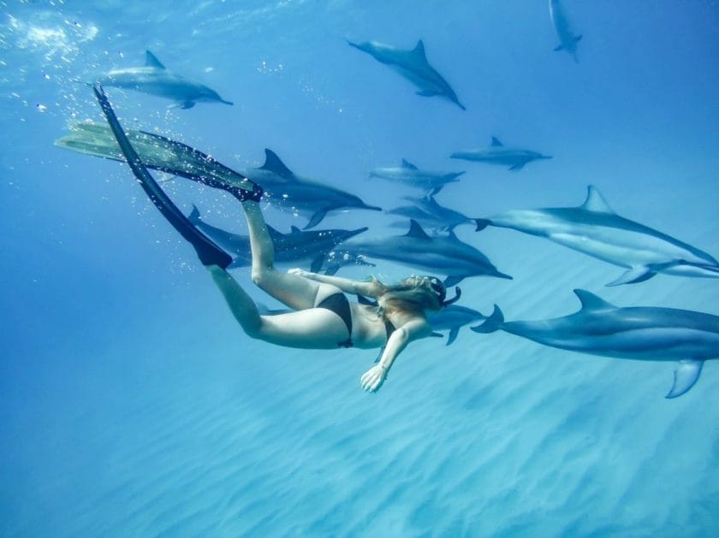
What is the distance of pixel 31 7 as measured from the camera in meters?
17.2

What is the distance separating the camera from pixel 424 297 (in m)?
3.96

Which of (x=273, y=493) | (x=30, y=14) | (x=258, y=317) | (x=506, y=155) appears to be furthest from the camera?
(x=30, y=14)

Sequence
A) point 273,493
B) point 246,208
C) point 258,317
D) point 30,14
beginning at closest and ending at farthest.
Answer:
point 258,317
point 246,208
point 273,493
point 30,14

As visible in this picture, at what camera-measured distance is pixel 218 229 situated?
7473 mm

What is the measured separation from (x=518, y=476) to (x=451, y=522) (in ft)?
3.14

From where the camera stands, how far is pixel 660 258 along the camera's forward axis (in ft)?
19.0

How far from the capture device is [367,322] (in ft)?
12.7

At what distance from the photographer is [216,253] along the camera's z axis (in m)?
2.87

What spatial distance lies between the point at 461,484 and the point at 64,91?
32.2 meters

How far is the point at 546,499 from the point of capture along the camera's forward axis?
4.79 meters

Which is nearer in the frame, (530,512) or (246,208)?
(246,208)

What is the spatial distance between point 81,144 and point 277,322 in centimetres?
239

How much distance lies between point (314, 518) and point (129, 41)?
26.3 metres

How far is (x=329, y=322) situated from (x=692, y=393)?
195 inches

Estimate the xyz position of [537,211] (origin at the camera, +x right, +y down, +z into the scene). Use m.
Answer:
(2.66, -0.86, 6.55)

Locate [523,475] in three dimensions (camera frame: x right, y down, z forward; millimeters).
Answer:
(1954, 2459, 5223)

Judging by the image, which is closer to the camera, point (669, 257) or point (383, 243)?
point (669, 257)

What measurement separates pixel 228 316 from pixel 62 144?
29.2 meters

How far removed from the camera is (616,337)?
470 centimetres

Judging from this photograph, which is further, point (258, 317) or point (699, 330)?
point (699, 330)

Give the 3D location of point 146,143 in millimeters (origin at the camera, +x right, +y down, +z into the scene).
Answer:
(-1935, -1145, 3986)

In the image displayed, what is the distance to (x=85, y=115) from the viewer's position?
34.1 metres
